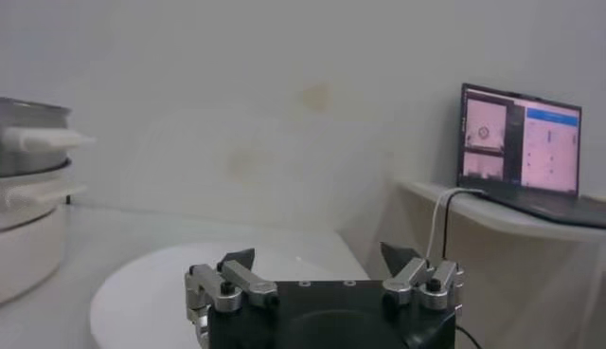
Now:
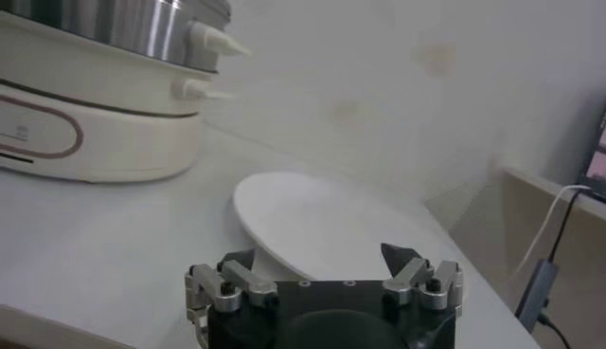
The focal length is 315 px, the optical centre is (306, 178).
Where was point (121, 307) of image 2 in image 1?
out of view
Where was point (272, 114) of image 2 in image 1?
[164, 181]
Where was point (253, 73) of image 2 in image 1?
[134, 145]
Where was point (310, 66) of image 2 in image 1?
[192, 127]
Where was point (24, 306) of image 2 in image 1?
out of view
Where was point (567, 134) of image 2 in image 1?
[441, 141]
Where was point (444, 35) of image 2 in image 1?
[312, 76]
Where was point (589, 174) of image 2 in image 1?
[465, 173]
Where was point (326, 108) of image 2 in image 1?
[218, 164]
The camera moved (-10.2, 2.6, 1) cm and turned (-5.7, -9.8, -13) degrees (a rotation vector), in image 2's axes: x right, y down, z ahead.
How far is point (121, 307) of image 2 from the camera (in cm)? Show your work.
Same point in image 1: out of view, so can't triangulate
Estimated depth ≈ 21.7 cm
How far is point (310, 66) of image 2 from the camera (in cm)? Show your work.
Same point in image 1: (192, 127)
Lens distortion: small
Corrected for the turn = (192, 127) rotated by (5.7, 9.8, 13) degrees = (265, 79)
Disparity in x = 265 - 310 = -45 px
Pixels from centre = 265 - 306 = -41 px
Depth = (focal length × move right - pixels from centre × move ahead) / disparity = (315 × (-10.2) - (-41) × 1) / (-45) = (-3213 - (-41)) / (-45) = -3172 / (-45) = 70.5 cm
